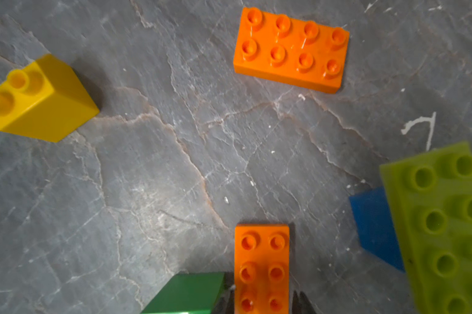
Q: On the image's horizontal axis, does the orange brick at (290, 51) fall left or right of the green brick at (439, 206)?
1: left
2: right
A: 1: left
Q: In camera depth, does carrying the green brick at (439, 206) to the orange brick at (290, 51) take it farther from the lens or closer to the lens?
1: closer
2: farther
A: 2: farther
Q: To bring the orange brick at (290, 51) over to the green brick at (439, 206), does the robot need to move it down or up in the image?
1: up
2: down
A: 2: down
